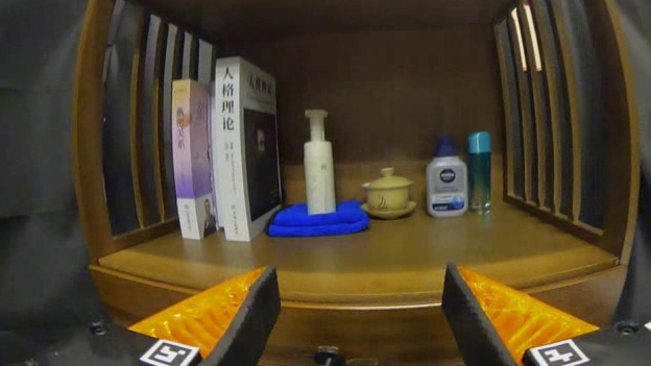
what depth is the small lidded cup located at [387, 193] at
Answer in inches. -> 19.6 in
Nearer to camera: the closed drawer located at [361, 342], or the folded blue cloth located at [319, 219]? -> the closed drawer
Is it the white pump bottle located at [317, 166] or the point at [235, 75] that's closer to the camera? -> the point at [235, 75]
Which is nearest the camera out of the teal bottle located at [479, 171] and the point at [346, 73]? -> the teal bottle located at [479, 171]
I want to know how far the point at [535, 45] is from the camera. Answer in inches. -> 14.4 in
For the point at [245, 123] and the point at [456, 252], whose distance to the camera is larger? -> the point at [245, 123]
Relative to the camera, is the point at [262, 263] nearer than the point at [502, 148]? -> yes
